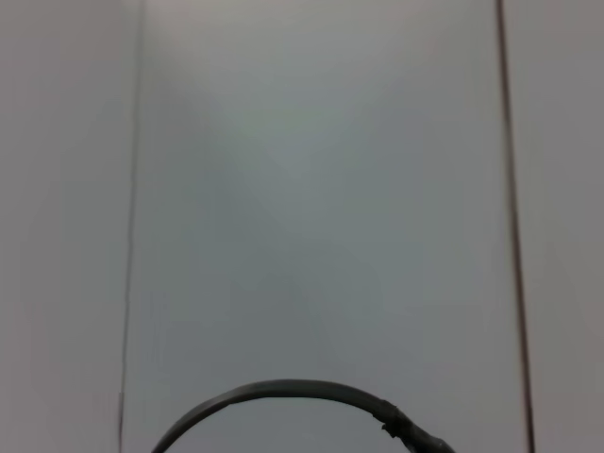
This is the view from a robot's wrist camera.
For this image, determine the depth of the arched handle near (x=284, y=389). [mm] A rough figure will do. Number only.
Answer:
476
For this image, determine the depth of point (x=2, y=263). [mm] A rough figure will do. Number only.
Answer:
681
For this image, determine the depth of point (x=300, y=407). [mm] A rough figure will do. Number only.
Answer:
466
For this image, determine the depth of point (x=58, y=124). [mm] A rough figure will do. Number only.
Answer:
672
For this image, determine the depth of point (x=503, y=42). [mm] A rough figure will do. Number only.
Answer:
419
